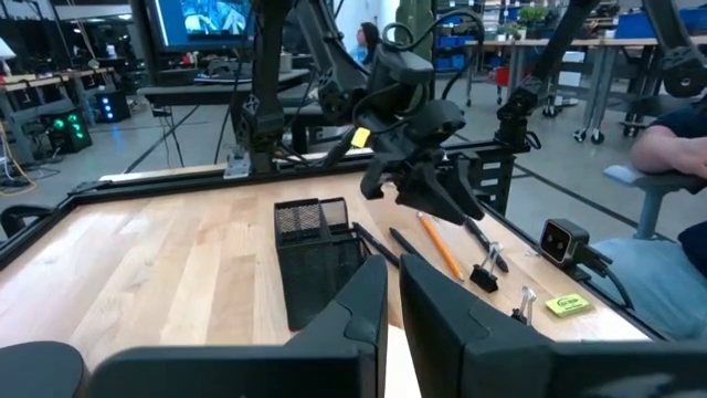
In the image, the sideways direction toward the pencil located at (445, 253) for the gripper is right.
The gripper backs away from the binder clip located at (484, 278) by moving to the left.
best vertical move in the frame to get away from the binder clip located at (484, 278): up
